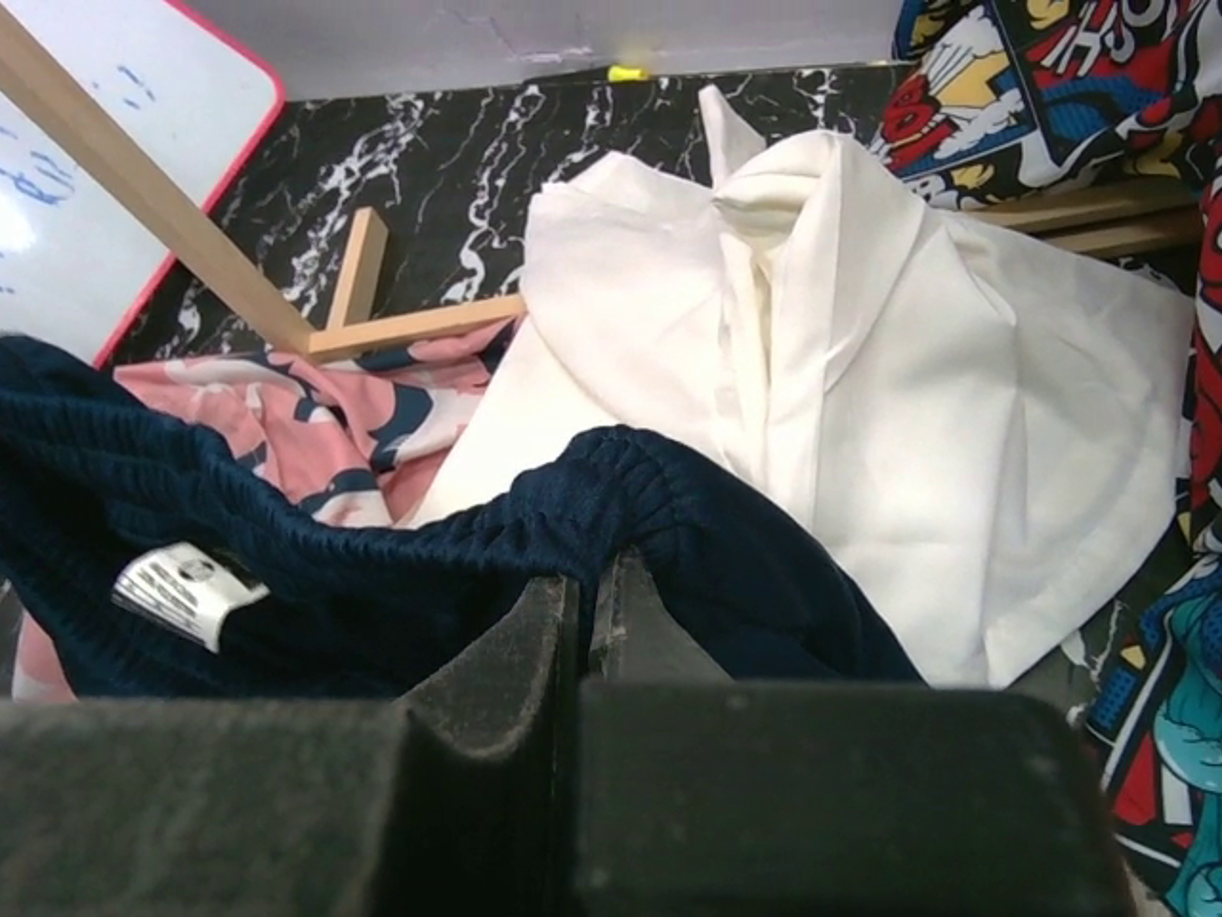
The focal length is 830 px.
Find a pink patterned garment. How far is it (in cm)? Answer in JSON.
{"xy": [342, 430], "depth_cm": 44.0}
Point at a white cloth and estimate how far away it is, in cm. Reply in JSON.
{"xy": [915, 367], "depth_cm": 31.7}
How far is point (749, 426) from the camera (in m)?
0.314
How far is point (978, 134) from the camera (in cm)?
44.4
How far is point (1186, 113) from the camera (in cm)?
30.0
